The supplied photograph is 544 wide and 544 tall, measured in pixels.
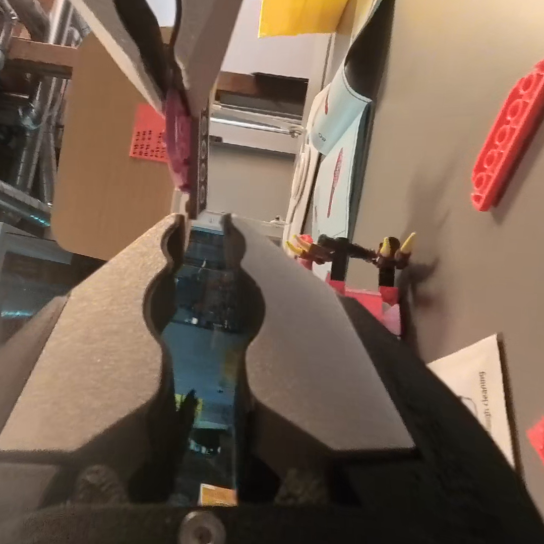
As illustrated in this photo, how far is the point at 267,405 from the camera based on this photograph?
0.237ft

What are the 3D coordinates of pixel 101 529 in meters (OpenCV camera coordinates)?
(-0.022, 0.032, 0.049)

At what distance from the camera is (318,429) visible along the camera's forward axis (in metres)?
0.070

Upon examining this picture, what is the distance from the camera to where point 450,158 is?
0.191 meters

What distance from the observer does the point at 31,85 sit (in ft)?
10.306

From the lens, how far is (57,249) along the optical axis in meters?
3.669

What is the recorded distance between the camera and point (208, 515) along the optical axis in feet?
0.172

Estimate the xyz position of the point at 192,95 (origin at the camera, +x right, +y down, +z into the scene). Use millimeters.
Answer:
(-24, -52, 115)

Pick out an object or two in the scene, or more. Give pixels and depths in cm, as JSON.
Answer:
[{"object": "long red plate", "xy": [517, 134], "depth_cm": 13.9}]

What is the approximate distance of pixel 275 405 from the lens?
72 mm

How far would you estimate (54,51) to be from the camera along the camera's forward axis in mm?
2789
